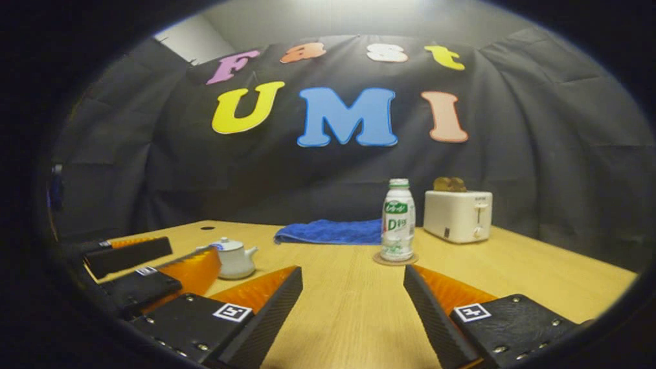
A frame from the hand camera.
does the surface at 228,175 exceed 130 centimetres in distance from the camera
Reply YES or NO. NO
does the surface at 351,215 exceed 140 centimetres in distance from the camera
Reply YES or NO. NO
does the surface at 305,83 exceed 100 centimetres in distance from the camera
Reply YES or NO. NO
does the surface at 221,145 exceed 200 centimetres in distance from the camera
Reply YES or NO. NO
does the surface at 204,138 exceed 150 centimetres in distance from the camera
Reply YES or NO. NO
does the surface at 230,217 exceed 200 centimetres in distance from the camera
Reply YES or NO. NO
